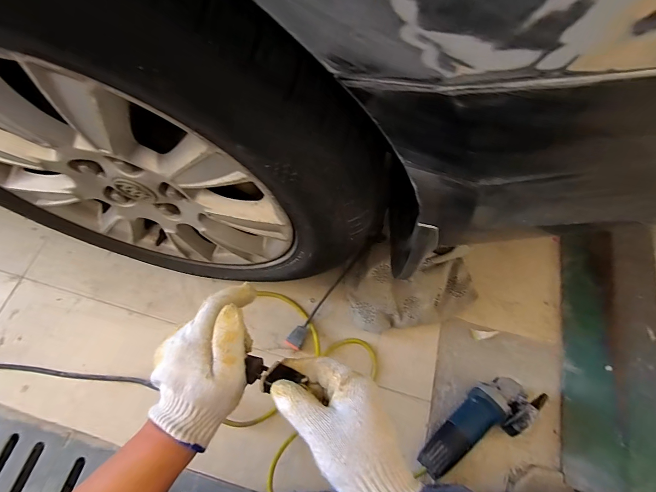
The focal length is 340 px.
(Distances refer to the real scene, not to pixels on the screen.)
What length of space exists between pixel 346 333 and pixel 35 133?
2.004 ft

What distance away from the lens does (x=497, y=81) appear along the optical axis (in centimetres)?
17.9

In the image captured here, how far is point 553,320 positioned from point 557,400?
17.2cm

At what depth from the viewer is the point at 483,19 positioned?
0.491ft

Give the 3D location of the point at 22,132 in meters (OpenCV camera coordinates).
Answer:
(-0.350, -0.130, 0.385)

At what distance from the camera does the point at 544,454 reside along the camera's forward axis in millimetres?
685

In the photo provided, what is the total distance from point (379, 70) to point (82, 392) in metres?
0.818

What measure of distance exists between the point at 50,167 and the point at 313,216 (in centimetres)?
36.6

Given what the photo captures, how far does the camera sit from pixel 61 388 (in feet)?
2.214

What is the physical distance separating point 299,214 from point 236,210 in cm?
11.4

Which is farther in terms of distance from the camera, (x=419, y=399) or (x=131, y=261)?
(x=131, y=261)

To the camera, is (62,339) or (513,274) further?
(513,274)

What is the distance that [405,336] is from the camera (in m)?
0.735

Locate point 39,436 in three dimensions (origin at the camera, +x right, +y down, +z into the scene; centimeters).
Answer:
(-55.6, 36.8, 64.8)

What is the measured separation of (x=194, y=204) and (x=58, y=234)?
0.525m

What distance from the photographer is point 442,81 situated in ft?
0.579

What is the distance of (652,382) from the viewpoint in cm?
69.2

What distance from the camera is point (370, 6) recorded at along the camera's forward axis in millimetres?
145

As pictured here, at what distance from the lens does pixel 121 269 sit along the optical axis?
76.9 cm

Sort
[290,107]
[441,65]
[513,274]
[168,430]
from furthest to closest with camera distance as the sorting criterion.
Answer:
[513,274], [168,430], [290,107], [441,65]

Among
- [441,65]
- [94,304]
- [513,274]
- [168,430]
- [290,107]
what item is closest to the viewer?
[441,65]

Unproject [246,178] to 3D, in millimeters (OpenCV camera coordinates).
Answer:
(-88, -73, 364)
